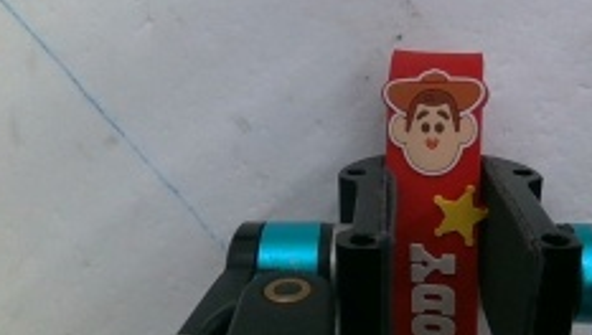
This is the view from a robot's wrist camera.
Which one is farther, camera-wise: the red Woody strap at [435, 255] or pixel [316, 112]?
(A) pixel [316, 112]
(B) the red Woody strap at [435, 255]
(A)
Pixel [417, 128]: less than 0.19m from camera?
(A) Yes
(B) No
(A)
I want the one farther from the camera, pixel [148, 140] or pixel [517, 249].
(A) pixel [517, 249]
(B) pixel [148, 140]
(B)
